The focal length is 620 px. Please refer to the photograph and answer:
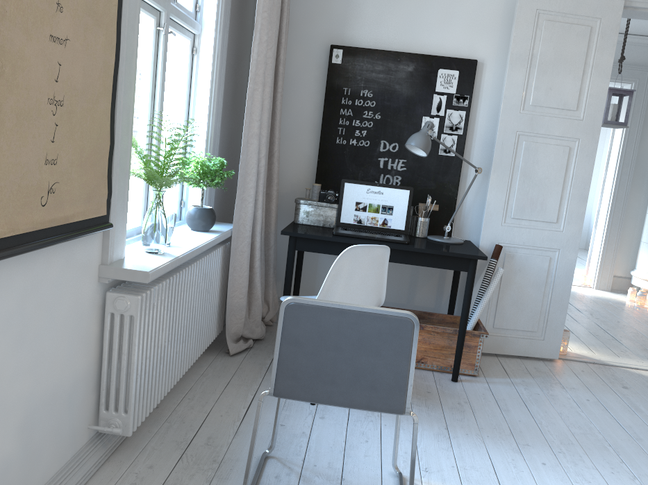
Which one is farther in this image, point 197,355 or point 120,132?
point 197,355

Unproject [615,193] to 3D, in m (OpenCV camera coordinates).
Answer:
(3.28, -0.55, 6.92)

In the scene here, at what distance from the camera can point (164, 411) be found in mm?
2765

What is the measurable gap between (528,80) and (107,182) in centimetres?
281

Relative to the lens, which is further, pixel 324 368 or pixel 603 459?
pixel 603 459

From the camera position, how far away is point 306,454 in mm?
2520

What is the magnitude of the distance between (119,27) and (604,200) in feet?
21.1

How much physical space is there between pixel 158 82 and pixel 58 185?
1140 millimetres

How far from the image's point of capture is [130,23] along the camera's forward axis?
7.00 feet

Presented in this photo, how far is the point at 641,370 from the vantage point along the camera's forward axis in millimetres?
4190

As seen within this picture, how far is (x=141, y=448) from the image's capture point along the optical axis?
2.42 meters

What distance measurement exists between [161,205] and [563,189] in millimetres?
2678

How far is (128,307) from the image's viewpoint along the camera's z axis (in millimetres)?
2203

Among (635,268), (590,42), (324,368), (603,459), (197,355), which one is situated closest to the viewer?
(324,368)

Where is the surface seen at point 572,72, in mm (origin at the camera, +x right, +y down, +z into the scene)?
(1551, -1061, 3855)

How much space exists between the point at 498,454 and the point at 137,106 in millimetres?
2194

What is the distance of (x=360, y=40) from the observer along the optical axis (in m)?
4.04

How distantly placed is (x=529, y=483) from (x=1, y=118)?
2.30 meters

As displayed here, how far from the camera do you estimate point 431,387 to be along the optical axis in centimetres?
343

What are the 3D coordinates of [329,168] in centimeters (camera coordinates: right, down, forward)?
(4, -49, 412)

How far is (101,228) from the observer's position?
2044mm

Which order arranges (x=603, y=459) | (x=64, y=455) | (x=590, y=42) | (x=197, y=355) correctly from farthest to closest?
(x=590, y=42)
(x=197, y=355)
(x=603, y=459)
(x=64, y=455)

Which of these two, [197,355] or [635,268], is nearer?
[197,355]
